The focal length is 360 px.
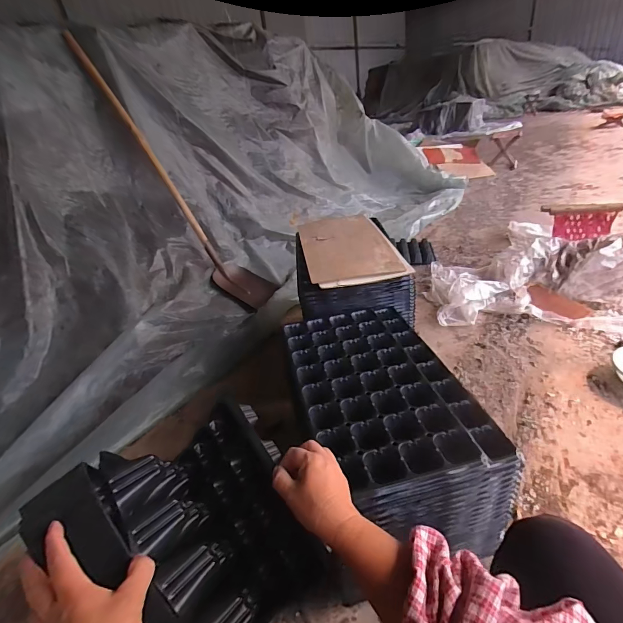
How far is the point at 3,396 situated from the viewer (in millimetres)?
1195

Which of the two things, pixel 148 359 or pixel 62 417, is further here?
pixel 148 359

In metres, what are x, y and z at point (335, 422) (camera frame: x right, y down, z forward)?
(0.042, 0.193, 0.624)

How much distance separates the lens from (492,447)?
568 mm

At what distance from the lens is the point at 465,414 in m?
0.638

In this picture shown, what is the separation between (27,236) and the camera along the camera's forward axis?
1.365 meters

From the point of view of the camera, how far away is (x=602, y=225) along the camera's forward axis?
1699 millimetres

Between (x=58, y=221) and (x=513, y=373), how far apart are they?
1.845m

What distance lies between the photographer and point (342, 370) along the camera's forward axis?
0.745 metres

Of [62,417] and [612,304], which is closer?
[62,417]

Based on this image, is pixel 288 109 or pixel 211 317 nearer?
pixel 211 317

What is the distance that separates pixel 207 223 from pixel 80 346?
3.134ft

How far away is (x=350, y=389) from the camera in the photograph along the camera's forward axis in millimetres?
691

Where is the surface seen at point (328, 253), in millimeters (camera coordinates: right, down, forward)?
(52, -176, 1077)

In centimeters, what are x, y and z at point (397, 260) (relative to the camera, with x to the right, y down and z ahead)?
(24.2, -14.3, 100.0)

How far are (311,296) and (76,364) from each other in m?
0.873

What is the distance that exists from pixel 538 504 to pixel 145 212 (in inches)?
74.88

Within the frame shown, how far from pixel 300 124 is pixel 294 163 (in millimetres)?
278

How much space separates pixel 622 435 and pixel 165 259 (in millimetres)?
1741

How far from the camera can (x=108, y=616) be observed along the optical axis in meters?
0.277

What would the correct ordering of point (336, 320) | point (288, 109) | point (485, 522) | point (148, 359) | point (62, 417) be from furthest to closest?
1. point (288, 109)
2. point (148, 359)
3. point (62, 417)
4. point (336, 320)
5. point (485, 522)

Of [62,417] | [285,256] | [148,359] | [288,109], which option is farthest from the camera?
[288,109]

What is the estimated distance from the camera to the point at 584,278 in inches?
56.24
